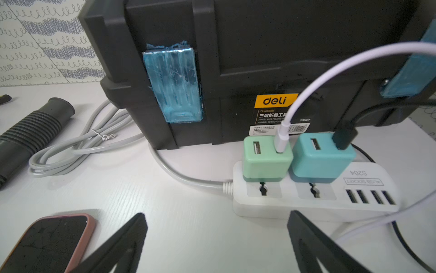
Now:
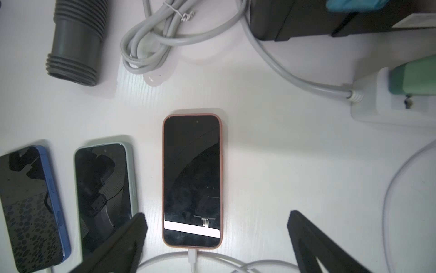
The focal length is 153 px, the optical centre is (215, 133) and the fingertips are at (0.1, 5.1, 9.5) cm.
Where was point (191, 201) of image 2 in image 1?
out of view
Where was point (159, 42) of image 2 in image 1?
[71, 152]
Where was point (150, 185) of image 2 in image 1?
out of view
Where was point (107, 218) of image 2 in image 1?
out of view
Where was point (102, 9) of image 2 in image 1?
[47, 136]
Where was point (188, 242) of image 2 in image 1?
out of view
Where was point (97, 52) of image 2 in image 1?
[19, 164]
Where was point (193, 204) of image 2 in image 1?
out of view
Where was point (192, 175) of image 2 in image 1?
out of view
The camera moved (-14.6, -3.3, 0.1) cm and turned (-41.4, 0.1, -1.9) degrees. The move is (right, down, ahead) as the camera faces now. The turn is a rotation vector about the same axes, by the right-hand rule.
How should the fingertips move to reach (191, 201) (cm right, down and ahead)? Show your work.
In image 1: out of view, so can't triangulate
Estimated depth ≈ 18.7 cm
Right of the camera ≈ -2.9 cm
Down from the camera ≈ 7.7 cm
Offset = (right, down, depth) − fingertips = (-2.9, 7.7, 18.7) − (0.1, 5.1, 9.5) = (-3.0, 2.6, 9.2) cm
Between the fingers? no
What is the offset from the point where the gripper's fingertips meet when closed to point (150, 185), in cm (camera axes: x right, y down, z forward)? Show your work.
In image 1: out of view, so can't triangulate
Estimated depth ≈ 19.9 cm
Right of the camera ≈ -8.5 cm
Down from the camera ≈ 6.3 cm
Offset = (right, down, depth) − fingertips = (-8.5, 6.3, 19.9) − (0.1, 5.1, 9.5) = (-8.6, 1.2, 10.4) cm
Between the fingers? no
